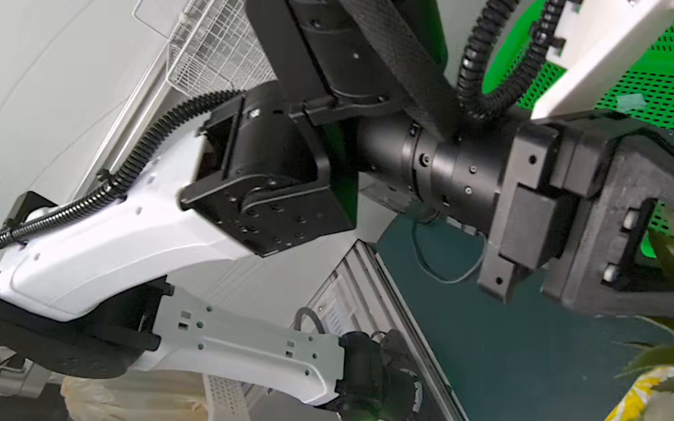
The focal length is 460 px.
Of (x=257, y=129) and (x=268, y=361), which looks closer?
(x=257, y=129)

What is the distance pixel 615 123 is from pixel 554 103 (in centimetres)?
2.4

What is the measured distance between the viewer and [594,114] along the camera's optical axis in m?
0.17

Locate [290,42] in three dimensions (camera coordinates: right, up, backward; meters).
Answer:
(-0.017, 0.062, -0.197)

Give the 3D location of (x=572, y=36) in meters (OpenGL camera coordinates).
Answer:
(0.093, 0.064, -0.177)

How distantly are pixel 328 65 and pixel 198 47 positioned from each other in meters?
0.49

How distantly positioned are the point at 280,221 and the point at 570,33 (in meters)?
0.16

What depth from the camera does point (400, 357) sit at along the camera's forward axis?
0.64 metres

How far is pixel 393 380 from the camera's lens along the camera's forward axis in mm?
576

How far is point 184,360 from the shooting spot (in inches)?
16.75

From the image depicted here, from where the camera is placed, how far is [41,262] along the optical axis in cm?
32.1

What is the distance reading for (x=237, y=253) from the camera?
28.0 centimetres

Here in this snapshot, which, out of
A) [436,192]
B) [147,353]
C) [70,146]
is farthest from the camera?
[70,146]

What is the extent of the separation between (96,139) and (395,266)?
17.72 inches

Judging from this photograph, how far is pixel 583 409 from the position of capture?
0.42 meters

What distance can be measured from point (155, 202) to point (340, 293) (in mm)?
584

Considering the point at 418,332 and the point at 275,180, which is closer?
the point at 275,180

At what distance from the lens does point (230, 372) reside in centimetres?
45.1

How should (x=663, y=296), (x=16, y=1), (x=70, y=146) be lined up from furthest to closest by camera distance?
(x=70, y=146)
(x=16, y=1)
(x=663, y=296)

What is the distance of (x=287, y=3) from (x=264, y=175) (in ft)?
0.25

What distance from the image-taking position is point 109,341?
1.257 feet

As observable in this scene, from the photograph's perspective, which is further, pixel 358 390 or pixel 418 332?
pixel 418 332

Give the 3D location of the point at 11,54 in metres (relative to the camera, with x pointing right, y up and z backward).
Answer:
(-0.370, 0.165, -0.624)
